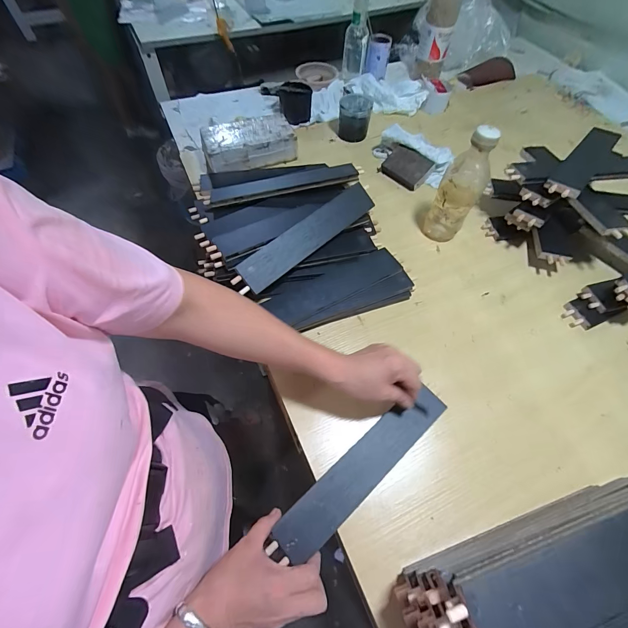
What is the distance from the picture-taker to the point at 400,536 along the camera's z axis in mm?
406

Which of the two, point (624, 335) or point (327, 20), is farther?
point (327, 20)

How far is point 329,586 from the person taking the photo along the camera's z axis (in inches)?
41.26

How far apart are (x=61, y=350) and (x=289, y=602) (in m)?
0.323

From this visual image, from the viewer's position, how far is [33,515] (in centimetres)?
18.5

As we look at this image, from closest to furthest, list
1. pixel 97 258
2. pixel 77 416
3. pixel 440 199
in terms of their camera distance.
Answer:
pixel 77 416, pixel 97 258, pixel 440 199

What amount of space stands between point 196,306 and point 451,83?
3.442 ft

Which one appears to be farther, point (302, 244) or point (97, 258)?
point (302, 244)

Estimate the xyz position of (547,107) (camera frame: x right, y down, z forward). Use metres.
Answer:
(0.687, -0.606, 0.940)

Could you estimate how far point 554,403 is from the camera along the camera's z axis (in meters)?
0.496

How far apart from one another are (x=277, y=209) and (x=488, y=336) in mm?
442

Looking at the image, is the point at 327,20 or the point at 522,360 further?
the point at 327,20

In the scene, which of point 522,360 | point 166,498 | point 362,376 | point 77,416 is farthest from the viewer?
point 522,360

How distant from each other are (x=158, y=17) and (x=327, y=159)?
0.943 metres

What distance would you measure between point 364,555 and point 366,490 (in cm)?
7.5

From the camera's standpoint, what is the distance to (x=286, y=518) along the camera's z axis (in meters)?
0.391

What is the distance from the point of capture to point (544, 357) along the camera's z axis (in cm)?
53.4

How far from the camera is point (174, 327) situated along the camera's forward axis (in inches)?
13.88

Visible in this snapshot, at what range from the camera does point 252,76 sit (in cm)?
139.8

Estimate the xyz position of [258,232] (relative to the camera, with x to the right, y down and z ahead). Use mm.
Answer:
(-95, -139, 548)

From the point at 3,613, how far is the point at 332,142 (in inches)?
36.03

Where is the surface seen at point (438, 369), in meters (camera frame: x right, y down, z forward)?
(0.202, 0.090, 0.517)

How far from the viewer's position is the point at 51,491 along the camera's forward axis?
195 millimetres
